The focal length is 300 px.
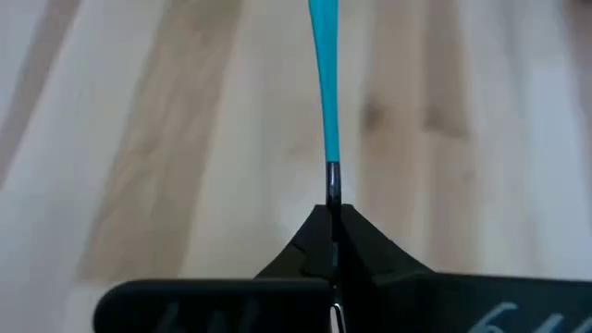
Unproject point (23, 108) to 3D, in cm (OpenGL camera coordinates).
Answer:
(-14.0, 2.9, -14.9)

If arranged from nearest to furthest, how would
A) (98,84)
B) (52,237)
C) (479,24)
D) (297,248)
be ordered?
(297,248) < (52,237) < (98,84) < (479,24)

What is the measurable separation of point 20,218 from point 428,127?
0.726 ft

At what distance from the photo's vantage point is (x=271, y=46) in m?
0.18

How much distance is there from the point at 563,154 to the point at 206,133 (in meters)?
0.23

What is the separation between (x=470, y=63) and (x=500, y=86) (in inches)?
1.05

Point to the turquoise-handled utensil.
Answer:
(326, 93)

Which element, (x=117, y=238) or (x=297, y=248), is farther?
(x=117, y=238)

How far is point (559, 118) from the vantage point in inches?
8.26

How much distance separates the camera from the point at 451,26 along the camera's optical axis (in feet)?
0.70

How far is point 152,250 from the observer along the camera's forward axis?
0.14 m

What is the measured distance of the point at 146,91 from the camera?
0.16 m

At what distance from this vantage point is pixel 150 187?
0.493 feet

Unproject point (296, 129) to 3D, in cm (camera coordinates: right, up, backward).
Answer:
(-0.3, 2.1, -17.2)

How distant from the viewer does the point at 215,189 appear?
0.511 ft

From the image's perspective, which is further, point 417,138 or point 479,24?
point 479,24

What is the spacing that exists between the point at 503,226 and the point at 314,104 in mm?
136

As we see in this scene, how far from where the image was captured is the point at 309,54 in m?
0.19
